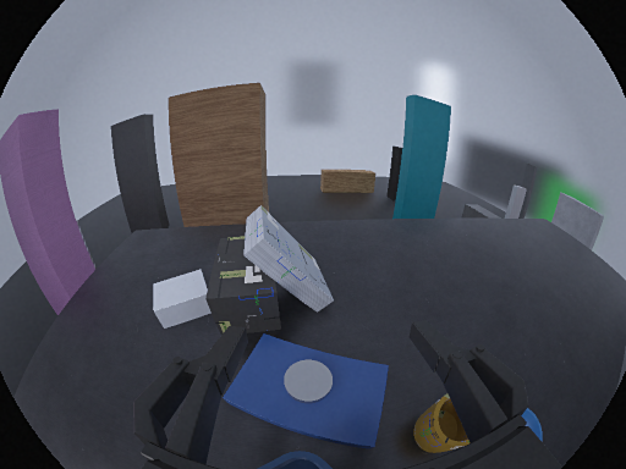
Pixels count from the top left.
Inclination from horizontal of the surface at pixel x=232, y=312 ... 90 degrees
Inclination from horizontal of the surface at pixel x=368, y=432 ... 0 degrees
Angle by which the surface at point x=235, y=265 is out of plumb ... 90 degrees
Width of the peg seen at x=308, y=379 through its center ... 1.7 inches
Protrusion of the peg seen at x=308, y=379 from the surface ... 0.3 inches
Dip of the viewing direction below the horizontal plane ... 28 degrees
